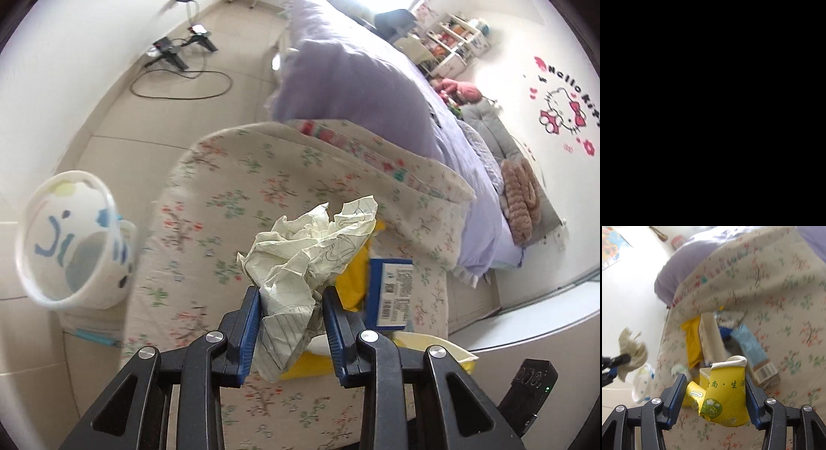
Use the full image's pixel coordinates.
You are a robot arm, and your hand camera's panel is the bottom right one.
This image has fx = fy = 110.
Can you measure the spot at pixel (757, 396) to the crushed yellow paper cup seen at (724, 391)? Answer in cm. 2.8 cm
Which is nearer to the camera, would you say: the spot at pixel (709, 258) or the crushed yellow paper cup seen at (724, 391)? The crushed yellow paper cup seen at (724, 391)
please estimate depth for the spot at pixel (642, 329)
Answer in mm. 812 mm
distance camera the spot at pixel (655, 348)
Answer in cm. 86.2 cm
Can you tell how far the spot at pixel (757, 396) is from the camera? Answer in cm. 7.2 cm
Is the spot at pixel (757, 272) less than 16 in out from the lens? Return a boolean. True
